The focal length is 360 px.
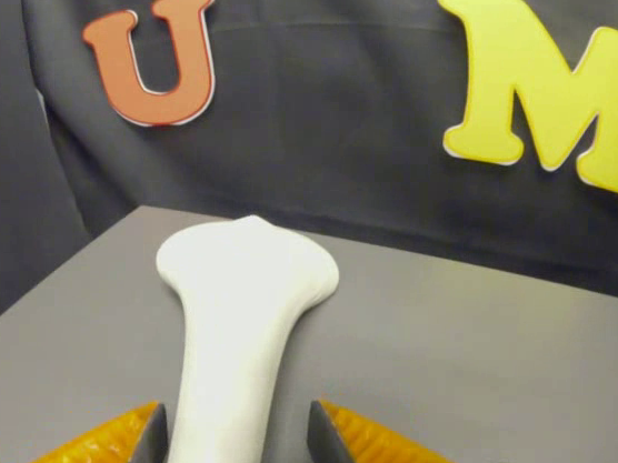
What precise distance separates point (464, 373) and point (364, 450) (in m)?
0.125

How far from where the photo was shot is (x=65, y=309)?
22.7 cm

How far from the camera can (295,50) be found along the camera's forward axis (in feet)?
1.564

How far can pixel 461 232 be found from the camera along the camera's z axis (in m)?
0.563

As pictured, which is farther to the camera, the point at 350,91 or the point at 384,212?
the point at 384,212

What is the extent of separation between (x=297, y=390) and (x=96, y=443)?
0.119 metres

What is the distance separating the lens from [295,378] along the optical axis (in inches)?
7.46

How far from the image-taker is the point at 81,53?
0.540m

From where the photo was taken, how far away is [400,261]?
30.4 cm

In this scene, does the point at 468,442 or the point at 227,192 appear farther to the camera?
the point at 227,192

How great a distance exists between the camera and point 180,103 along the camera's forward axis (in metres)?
0.567

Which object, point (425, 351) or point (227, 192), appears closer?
point (425, 351)

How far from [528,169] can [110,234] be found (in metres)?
0.576

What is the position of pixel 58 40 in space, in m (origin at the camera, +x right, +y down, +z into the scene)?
(-0.489, -0.497, 0.507)

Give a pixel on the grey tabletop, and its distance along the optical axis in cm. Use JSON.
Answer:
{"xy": [498, 384], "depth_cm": 18.3}

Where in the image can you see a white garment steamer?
(232, 362)

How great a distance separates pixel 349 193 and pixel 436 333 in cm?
39.3

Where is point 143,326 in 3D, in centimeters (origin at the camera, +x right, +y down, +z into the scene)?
(-11.3, 7.5, 22.0)

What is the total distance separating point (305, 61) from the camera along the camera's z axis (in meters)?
0.485
